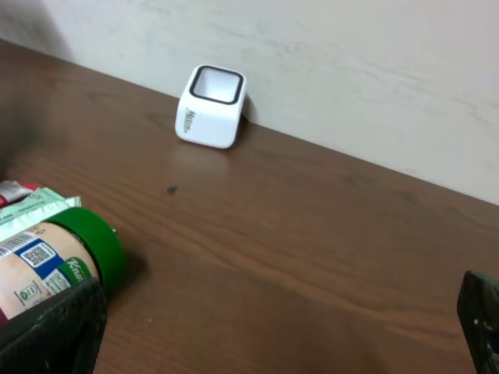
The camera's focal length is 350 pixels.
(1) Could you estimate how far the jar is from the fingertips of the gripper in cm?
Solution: 18.3
